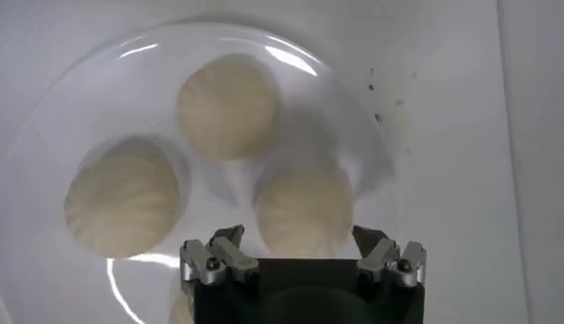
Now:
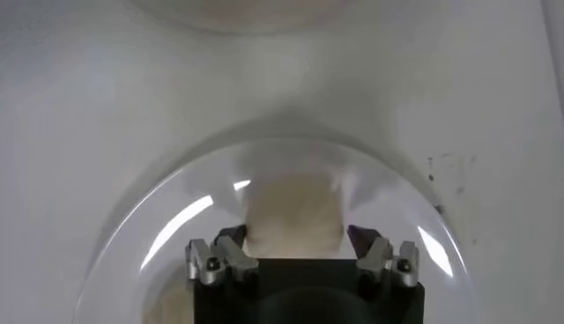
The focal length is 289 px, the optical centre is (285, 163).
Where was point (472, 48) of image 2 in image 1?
out of view
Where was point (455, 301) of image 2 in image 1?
[383, 206]
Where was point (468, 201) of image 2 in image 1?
[403, 114]
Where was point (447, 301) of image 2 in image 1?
[375, 205]
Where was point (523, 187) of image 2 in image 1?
[456, 106]
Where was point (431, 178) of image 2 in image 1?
[371, 88]
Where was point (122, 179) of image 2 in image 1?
[52, 63]
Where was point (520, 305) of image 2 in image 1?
[444, 215]
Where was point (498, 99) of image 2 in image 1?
[440, 20]
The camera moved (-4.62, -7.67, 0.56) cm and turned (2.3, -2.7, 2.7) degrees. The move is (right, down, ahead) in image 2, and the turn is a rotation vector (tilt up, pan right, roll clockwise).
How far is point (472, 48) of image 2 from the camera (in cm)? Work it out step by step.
Match in image 1: out of view, so can't triangulate
Estimated depth ≈ 28.1 cm
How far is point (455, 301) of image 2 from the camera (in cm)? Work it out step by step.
Match in image 1: (383, 206)
Lens distortion: small
Corrected for the turn = (383, 206) rotated by (-2.3, 2.7, -2.7) degrees = (401, 214)
Shift in y = 214 - 301 = -87 px
Pixels from centre = 214 - 163 = 51 px
Depth = (focal length · move down - pixels from centre · move ahead) / shift = (289 · (-7.67) - 51 · 0.56) / (-87) = (-2216.63 - 28.56) / (-87) = -2245.19 / (-87) = 25.8 cm
